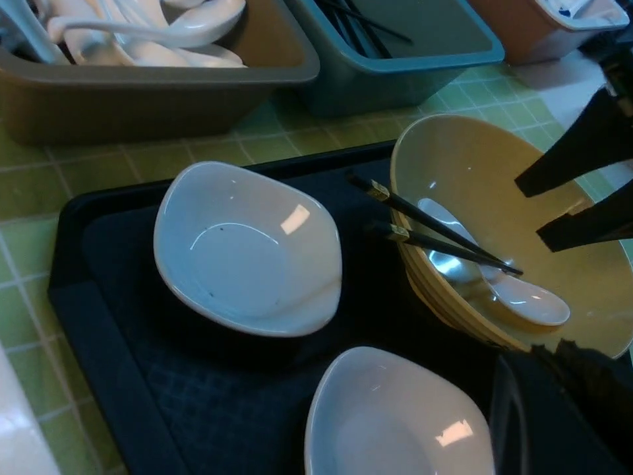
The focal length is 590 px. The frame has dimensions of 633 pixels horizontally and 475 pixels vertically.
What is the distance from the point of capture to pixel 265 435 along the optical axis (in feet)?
1.152

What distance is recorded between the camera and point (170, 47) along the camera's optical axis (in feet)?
1.464

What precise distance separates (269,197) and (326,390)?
150 mm

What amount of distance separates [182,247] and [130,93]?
0.101 meters

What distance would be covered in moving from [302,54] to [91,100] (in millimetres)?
162

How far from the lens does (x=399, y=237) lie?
15.55 inches

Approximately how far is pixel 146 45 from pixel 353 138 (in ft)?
0.704

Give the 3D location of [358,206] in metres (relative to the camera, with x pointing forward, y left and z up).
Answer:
(0.509, -0.036, 0.027)

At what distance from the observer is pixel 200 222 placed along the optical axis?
410 mm

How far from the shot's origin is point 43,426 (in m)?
0.303

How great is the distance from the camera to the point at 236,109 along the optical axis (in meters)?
0.451

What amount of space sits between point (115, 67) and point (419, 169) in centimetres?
25.2

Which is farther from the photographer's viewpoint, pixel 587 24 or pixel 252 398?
pixel 587 24

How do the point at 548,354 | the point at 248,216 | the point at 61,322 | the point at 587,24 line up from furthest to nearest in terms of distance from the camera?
the point at 587,24 > the point at 248,216 > the point at 61,322 > the point at 548,354

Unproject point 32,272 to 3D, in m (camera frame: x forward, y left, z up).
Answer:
(0.349, 0.164, -0.020)

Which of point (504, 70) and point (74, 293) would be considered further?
point (504, 70)

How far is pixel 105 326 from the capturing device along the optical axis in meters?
0.319

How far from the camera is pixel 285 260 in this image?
429 mm

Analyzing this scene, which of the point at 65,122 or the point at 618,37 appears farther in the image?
the point at 618,37

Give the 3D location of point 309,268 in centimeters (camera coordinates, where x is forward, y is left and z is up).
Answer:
(42.3, 0.5, -2.2)

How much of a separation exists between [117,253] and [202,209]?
6.3 centimetres

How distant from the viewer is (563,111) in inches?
32.39

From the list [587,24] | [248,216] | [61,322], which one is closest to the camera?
[61,322]
